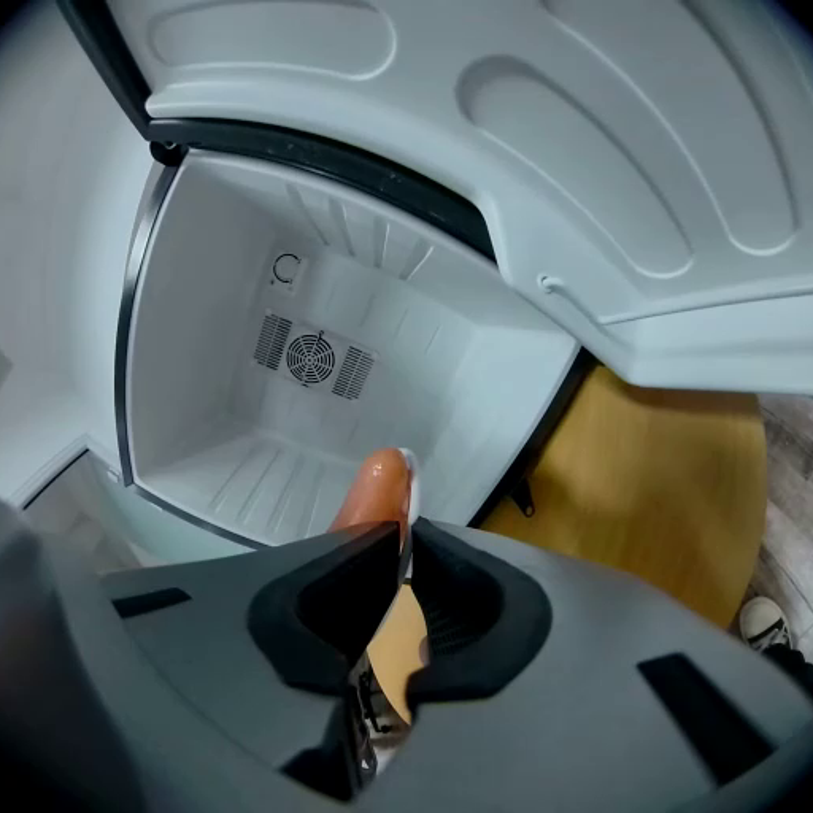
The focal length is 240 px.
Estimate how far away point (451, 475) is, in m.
0.327
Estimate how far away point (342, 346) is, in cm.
38.3
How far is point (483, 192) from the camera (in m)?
0.090
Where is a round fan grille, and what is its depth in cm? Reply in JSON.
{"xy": [310, 354], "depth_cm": 38.0}
